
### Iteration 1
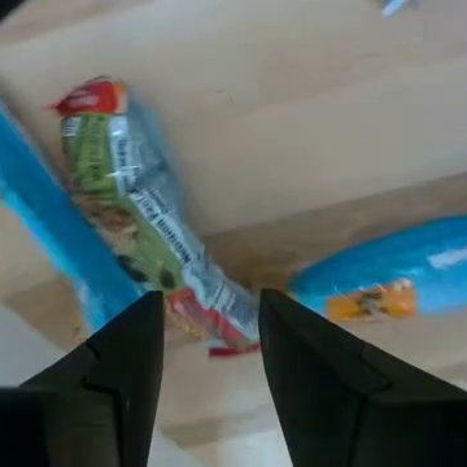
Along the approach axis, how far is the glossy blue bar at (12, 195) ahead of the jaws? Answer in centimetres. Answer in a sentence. Projected onto the approach axis, the distance from the fingertips to the glossy blue bar at (12, 195) comes to 4.4 cm.
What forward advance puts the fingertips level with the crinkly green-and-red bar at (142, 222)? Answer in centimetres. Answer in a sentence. The approach depth from the fingertips to the crinkly green-and-red bar at (142, 222) is about 4.6 cm.

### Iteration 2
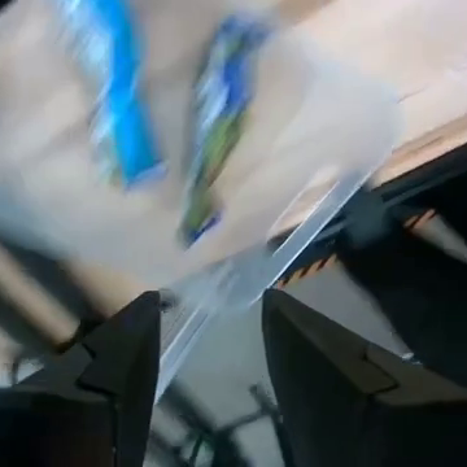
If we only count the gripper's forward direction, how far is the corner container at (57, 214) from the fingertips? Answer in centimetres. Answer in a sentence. Moving straight along its axis, the tool tip reaches the level of the corner container at (57, 214) after 18.6 cm.
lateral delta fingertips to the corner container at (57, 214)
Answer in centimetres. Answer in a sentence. Measured sideways from the fingers, the position of the corner container at (57, 214) is 9.4 cm to the left.
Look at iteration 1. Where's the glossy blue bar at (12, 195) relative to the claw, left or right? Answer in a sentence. Measured against the claw, the glossy blue bar at (12, 195) lies left.
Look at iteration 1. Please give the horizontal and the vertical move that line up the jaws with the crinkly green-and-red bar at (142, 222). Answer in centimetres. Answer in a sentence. To aim the arm at the crinkly green-and-red bar at (142, 222), jog it 2.3 cm to the left and 0.9 cm up.
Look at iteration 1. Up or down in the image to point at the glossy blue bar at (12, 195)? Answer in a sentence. In the camera picture, the jaws need to travel toward the glossy blue bar at (12, 195) by going up.
